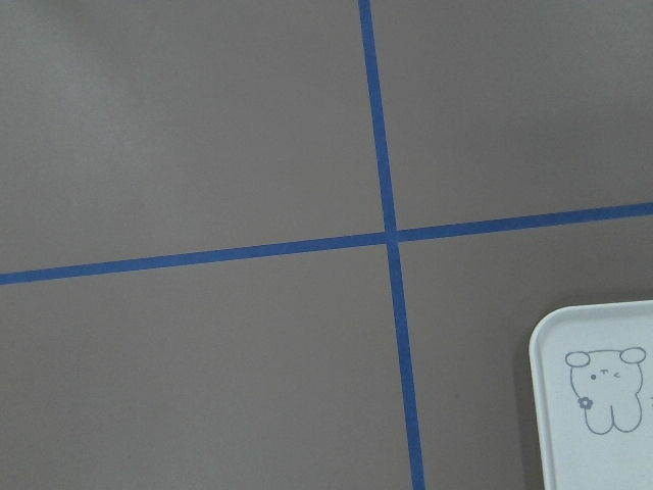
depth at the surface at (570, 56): 0.394 metres
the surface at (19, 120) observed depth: 0.442 metres
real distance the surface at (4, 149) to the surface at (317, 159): 0.295 metres
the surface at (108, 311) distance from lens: 0.415 metres
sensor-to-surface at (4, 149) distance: 0.441 metres
